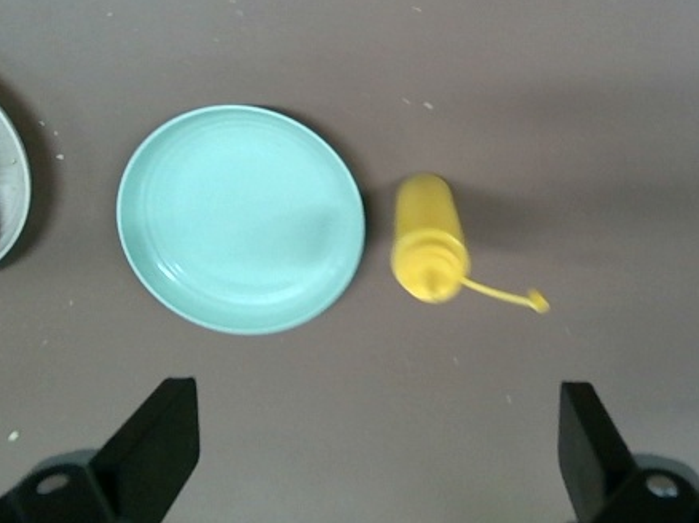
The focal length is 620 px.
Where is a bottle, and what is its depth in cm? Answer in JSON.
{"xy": [430, 239], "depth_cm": 38.7}
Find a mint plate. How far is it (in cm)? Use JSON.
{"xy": [240, 217], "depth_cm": 52.3}
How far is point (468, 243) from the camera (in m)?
0.542
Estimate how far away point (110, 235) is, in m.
0.528
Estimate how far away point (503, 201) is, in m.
0.532
